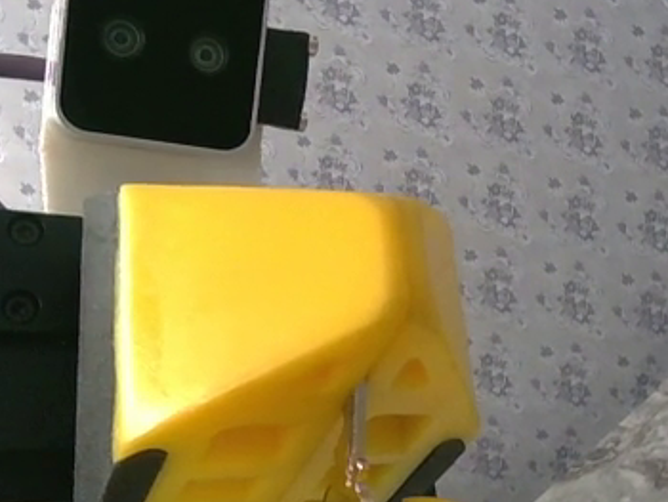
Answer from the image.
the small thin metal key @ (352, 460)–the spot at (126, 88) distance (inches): 4.0
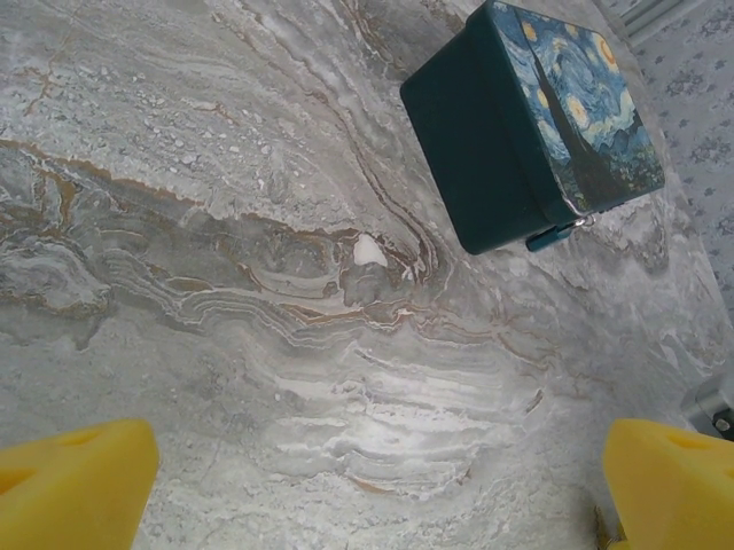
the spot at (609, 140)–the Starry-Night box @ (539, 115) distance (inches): 3.3
